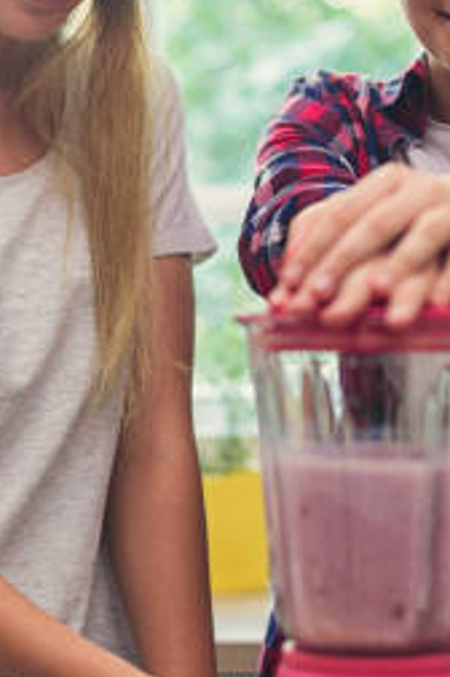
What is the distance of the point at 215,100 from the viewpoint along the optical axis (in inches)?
96.2

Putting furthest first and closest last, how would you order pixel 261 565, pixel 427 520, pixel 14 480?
pixel 261 565 → pixel 14 480 → pixel 427 520

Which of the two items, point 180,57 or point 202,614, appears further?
point 180,57

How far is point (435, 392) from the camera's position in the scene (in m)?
0.90

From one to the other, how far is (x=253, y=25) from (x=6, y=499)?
4.09 feet

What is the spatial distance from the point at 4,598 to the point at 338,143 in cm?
45

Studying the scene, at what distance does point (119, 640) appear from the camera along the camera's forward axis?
4.47ft

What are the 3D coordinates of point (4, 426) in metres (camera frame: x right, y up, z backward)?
(-0.15, -0.06, -1.31)

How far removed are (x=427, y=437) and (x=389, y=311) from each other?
74 mm

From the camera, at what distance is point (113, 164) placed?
1367mm

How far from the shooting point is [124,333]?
1310 mm

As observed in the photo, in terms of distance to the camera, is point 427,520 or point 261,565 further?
point 261,565

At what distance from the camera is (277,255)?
1.27 metres

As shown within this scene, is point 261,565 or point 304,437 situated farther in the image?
point 261,565

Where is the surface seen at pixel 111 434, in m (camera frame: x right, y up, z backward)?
(-0.08, -0.07, -1.34)

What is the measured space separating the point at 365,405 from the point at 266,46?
1578mm

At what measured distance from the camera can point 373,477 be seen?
89 centimetres

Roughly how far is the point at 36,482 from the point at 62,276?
141mm

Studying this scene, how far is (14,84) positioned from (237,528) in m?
0.97

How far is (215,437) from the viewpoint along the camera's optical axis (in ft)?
7.69

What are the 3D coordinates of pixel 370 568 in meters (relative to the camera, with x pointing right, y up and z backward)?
(0.07, -0.10, -0.88)

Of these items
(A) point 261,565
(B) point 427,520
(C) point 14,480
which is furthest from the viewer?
(A) point 261,565

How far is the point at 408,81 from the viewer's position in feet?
4.62
